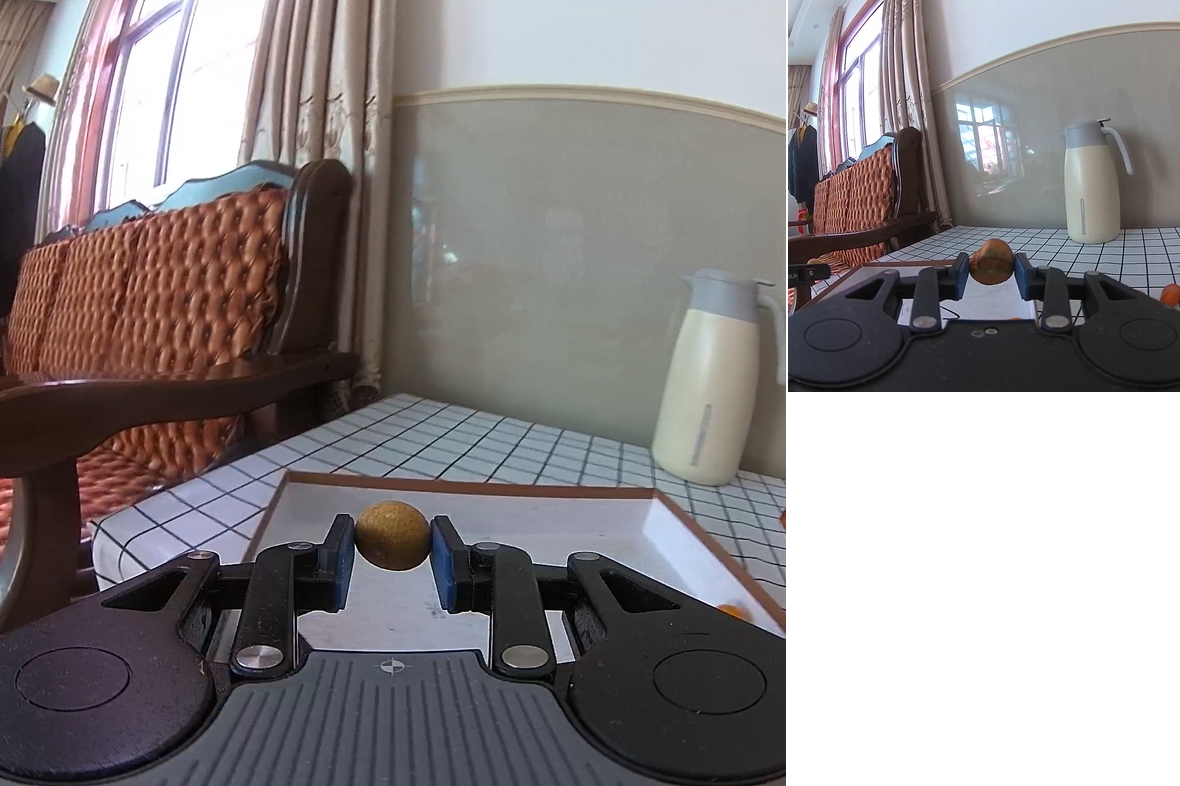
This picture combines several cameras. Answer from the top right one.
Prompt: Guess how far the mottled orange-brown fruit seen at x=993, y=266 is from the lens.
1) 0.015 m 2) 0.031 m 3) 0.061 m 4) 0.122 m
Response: 4

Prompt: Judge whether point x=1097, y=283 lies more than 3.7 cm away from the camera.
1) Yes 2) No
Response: 1

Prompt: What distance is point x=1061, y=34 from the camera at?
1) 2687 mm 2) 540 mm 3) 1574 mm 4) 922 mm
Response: 2

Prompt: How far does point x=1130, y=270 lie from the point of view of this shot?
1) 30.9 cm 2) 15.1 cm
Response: 1

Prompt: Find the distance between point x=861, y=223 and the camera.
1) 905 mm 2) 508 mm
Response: 1

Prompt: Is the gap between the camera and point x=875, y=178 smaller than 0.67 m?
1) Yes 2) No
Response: 2

